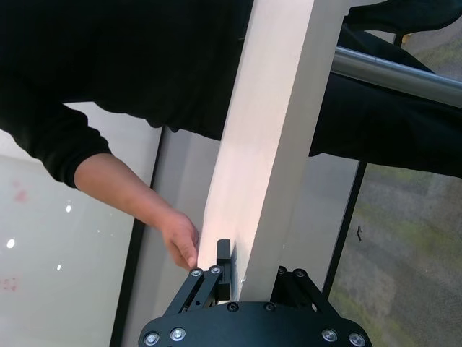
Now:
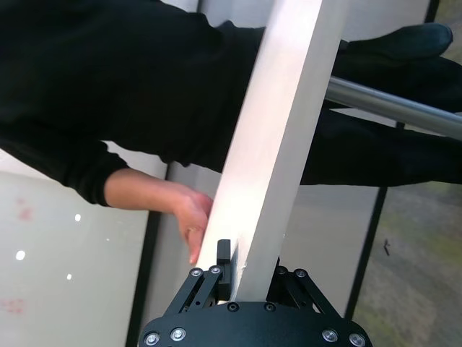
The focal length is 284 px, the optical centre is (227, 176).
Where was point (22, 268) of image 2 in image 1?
[15, 254]
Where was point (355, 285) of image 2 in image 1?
[331, 270]
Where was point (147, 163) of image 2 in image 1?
[137, 152]
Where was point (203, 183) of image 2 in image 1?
[189, 172]
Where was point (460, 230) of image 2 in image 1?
[418, 214]
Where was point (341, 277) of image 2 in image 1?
[318, 262]
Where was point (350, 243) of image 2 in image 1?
[327, 231]
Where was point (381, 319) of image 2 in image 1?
[352, 298]
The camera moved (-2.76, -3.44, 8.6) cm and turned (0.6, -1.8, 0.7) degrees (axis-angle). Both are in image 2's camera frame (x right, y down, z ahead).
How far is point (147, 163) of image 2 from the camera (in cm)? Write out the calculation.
Same point in image 1: (137, 152)
Lens distortion: small
Corrected for the turn = (137, 152) rotated by (-0.6, 1.8, -0.7) degrees = (147, 156)
Shift in y = 156 − 163 = -7 px, too small to triangulate
Estimated depth ≈ 117.1 cm
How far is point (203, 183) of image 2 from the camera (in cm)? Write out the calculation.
Same point in image 1: (189, 172)
Lens distortion: small
Corrected for the turn = (189, 172) rotated by (-0.6, 1.8, -0.7) degrees = (198, 175)
Shift in y = 175 − 183 = -8 px, too small to triangulate
Estimated depth ≈ 122.2 cm
